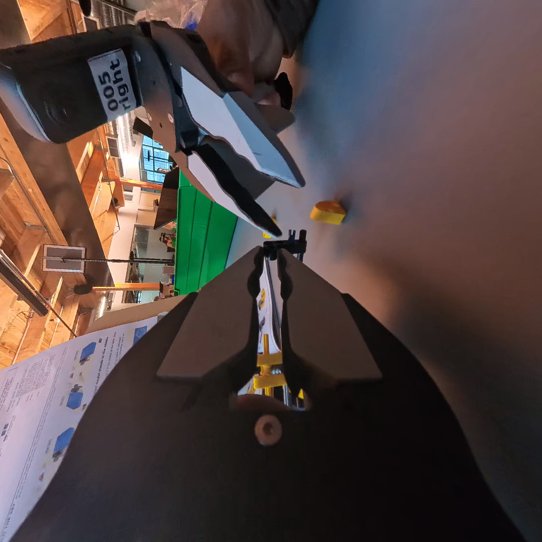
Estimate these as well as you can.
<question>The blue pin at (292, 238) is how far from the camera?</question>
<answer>15.5 centimeters</answer>
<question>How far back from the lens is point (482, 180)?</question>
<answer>8.2 centimeters</answer>
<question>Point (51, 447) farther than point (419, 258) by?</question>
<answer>23.3 centimeters</answer>
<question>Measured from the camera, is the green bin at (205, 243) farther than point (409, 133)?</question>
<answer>yep</answer>
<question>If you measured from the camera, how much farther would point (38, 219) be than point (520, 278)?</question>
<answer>417.5 centimeters</answer>
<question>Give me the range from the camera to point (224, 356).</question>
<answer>7.0 centimeters</answer>
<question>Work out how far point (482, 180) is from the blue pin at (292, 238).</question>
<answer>9.6 centimeters</answer>
